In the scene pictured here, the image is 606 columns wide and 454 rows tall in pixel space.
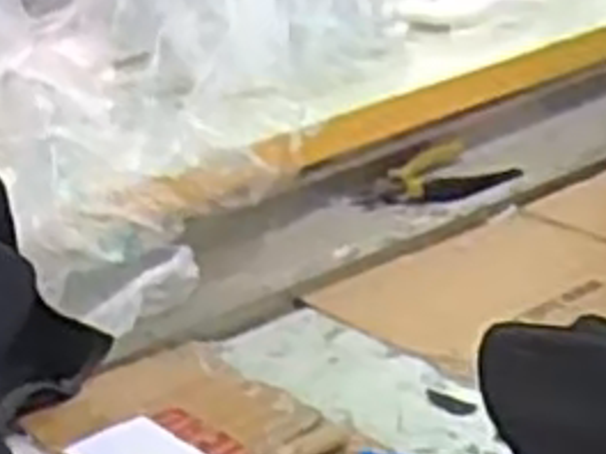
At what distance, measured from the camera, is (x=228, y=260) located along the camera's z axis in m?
1.274

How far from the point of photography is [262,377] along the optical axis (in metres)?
1.013

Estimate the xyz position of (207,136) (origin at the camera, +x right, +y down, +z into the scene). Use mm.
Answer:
(-87, -82, 1288)

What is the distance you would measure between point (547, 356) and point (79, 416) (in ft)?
1.261

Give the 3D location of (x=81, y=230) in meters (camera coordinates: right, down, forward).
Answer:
(-0.179, 0.003, 1.133)

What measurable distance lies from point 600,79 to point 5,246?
0.827 meters

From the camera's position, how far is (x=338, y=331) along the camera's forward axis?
1083 mm

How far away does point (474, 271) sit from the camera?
113.9cm

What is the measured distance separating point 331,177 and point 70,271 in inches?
15.64

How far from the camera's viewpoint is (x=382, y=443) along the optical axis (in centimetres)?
90.9

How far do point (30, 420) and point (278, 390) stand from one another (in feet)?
0.558

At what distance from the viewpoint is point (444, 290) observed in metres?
1.123

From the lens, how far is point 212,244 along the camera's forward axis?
4.301 ft

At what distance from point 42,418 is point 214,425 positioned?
11.7 centimetres

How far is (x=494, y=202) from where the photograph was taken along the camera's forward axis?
4.084 feet

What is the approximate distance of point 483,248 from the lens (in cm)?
117.2

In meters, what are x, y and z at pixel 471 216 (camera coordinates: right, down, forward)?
(0.143, -0.008, 1.224)
